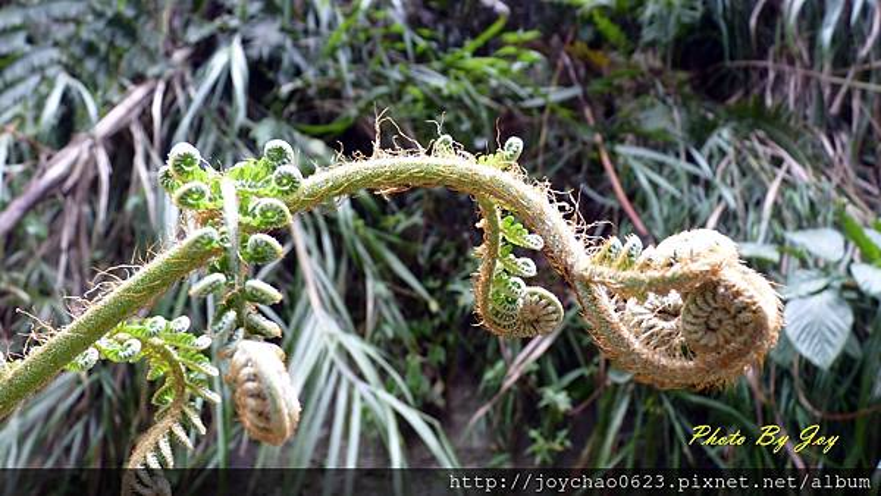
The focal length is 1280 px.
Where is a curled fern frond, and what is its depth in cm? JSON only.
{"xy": [684, 307], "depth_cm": 47.5}
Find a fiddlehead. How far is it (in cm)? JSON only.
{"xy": [245, 295], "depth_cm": 43.7}
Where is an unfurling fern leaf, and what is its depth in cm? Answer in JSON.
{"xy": [510, 269], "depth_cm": 53.1}
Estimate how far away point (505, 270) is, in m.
0.536
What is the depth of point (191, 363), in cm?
49.1
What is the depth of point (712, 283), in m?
0.465
